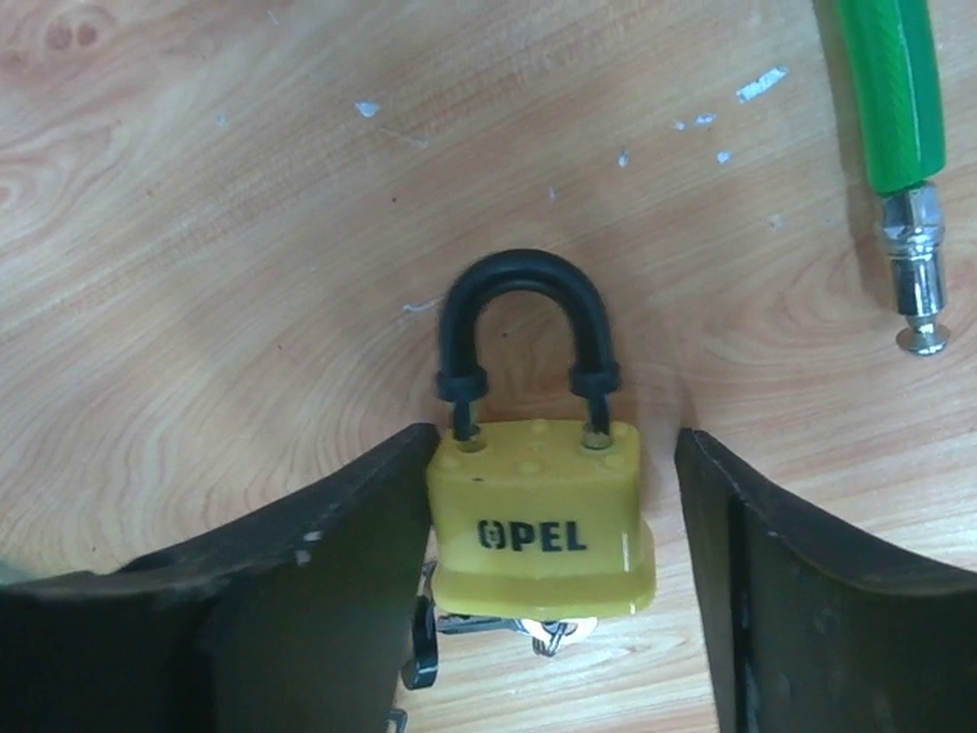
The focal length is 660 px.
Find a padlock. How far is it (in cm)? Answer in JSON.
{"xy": [545, 538], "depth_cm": 13.2}
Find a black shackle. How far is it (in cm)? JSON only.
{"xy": [513, 271], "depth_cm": 12.4}
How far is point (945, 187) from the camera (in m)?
0.118
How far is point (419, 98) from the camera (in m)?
0.117
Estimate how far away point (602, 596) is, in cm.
13.4
